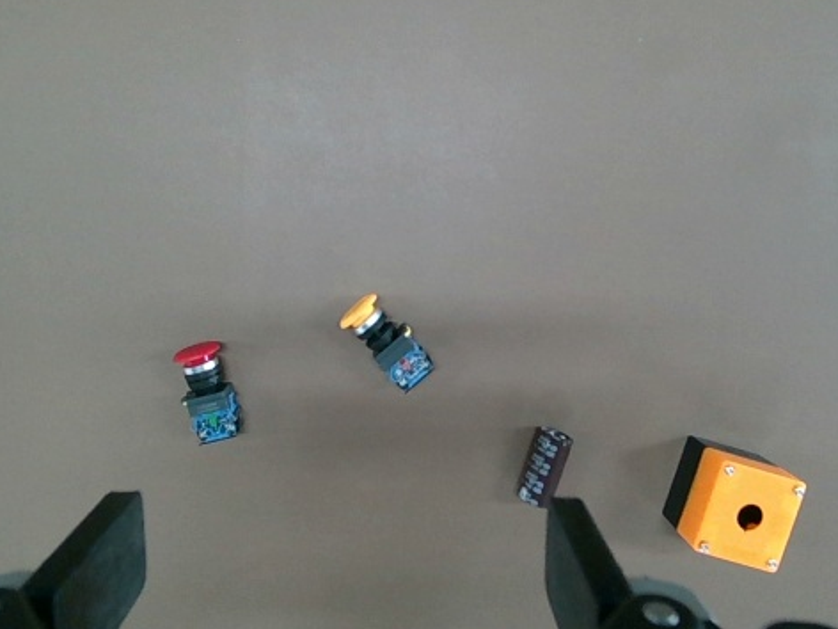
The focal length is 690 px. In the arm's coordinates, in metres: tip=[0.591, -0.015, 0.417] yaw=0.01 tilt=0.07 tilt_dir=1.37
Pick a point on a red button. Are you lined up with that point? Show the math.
Red button: pixel (205, 350)
Spot straight below the gripper: (371, 315)
Gap right in the picture: about -0.135 m
Gap up in the picture: about -0.028 m
Picture right, in the arm's axes = (cos(yaw), sin(yaw)) = (cos(0.01), sin(0.01)) = (1.000, 0.010)
Picture up, in the arm's axes = (-sin(yaw), cos(yaw)) = (-0.010, 1.000)
Move = gap right * picture right + gap up * picture up = -0.135 * (1.000, 0.010) + (-0.028) * (-0.010, 1.000) = (-0.135, -0.029) m
Target = tip + move = (0.591, -0.015) + (-0.135, -0.029) = (0.456, -0.044) m
Length of the move = sqrt((-0.135)^2 + (-0.029)^2) = 0.138 m
Lined up (within 0.02 m)? 0.138 >= 0.02, so no
